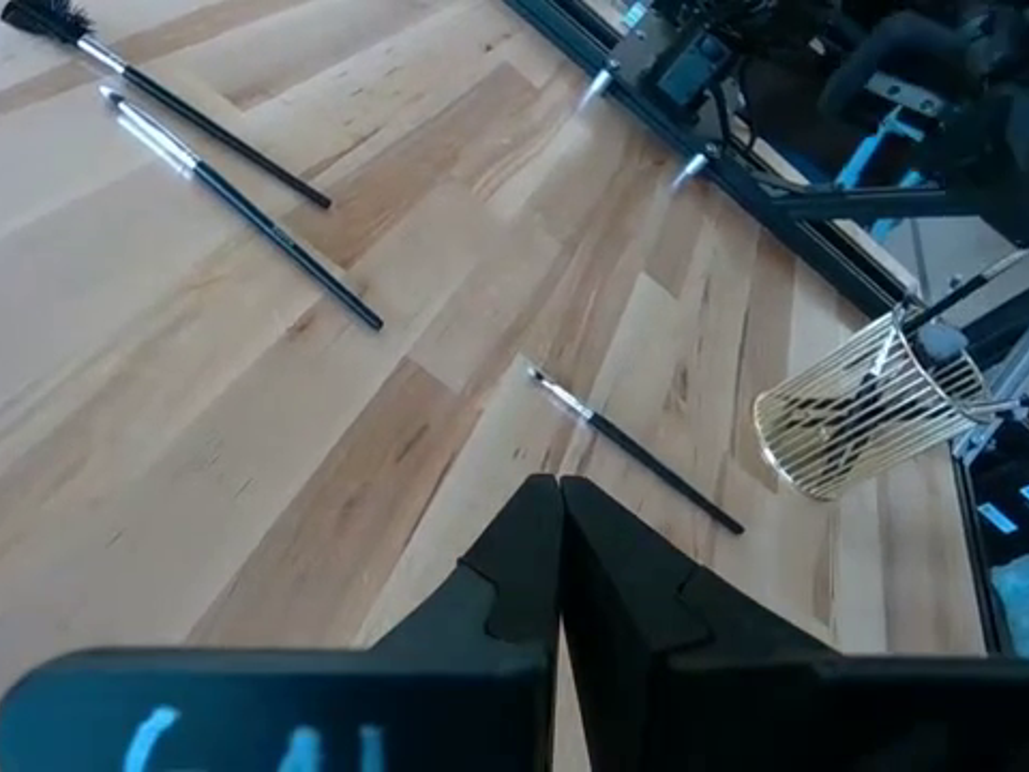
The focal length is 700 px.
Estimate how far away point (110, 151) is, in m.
0.285
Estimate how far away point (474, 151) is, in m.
0.430
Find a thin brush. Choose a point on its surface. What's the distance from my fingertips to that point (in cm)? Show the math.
Where the fingertips would meet: pixel (569, 517), depth ~ 11.0 cm
Thin brush: pixel (136, 119), depth ~ 30.0 cm
Forward = object depth - fingertip depth = 30.0 - 11.0 = 19.0 cm
Right of the fingertips ~ -17.1 cm
Down from the fingertips ~ -14.0 cm
Total distance = sqrt(forward**2 + right**2 + down**2) = sqrt(19.0**2 + (-17.1)**2 + (-14.0)**2) = 29.1 cm
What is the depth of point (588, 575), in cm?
8.2
